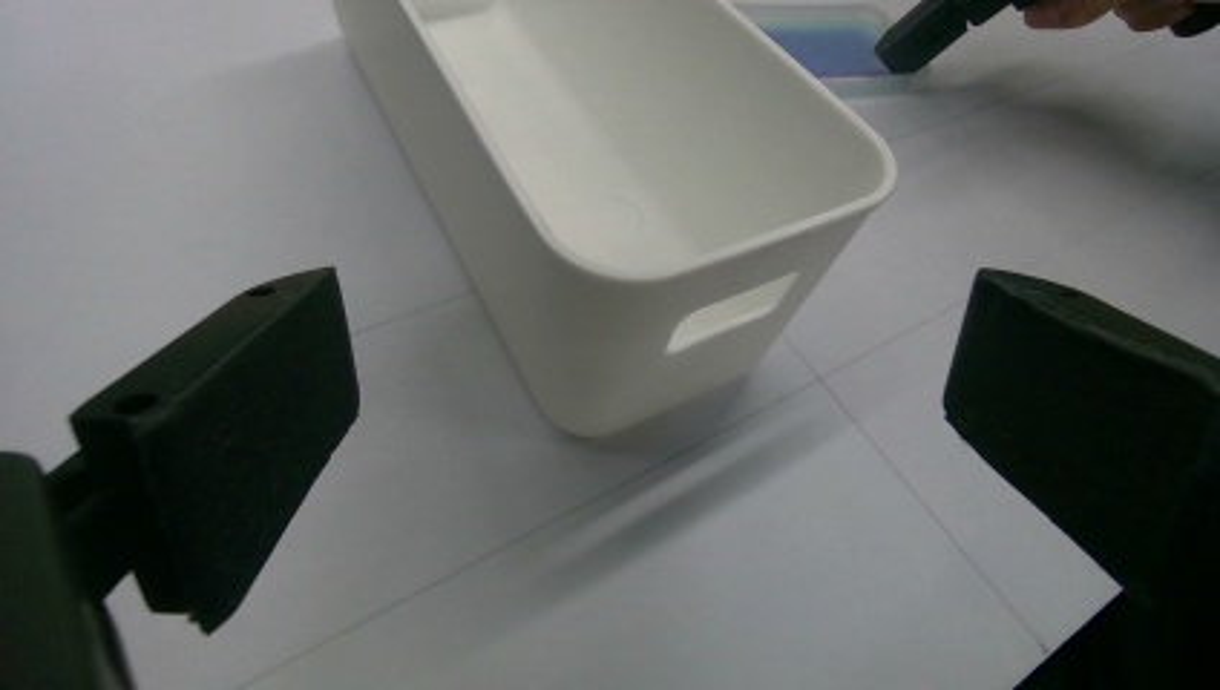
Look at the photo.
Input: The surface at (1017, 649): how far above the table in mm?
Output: 0 millimetres
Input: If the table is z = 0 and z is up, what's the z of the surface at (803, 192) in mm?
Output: 67 millimetres
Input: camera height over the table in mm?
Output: 194 millimetres
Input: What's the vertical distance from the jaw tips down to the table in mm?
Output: 107 millimetres
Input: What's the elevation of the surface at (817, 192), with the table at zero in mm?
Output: 71 millimetres
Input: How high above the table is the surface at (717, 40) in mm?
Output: 83 millimetres
